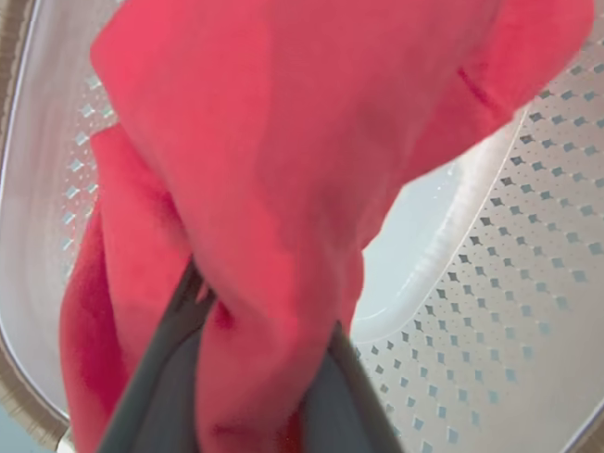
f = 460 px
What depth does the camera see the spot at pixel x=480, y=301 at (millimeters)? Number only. 273
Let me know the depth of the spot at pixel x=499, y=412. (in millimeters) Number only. 231
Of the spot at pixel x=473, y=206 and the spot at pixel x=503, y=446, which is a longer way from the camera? spot at pixel x=473, y=206
